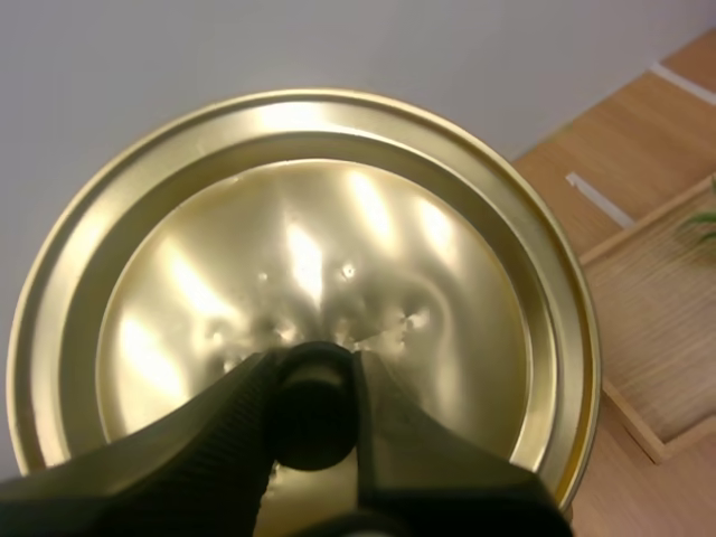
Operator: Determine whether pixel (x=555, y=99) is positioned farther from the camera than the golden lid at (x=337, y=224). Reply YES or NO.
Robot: YES
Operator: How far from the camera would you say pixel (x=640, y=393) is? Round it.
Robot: 34 centimeters
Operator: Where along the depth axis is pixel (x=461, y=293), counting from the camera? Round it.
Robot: 15 centimeters
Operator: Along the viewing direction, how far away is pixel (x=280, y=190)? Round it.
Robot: 15 centimeters
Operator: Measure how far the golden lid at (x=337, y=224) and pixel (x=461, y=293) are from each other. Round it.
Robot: 5 centimeters
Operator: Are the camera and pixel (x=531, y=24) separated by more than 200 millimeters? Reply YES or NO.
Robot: YES
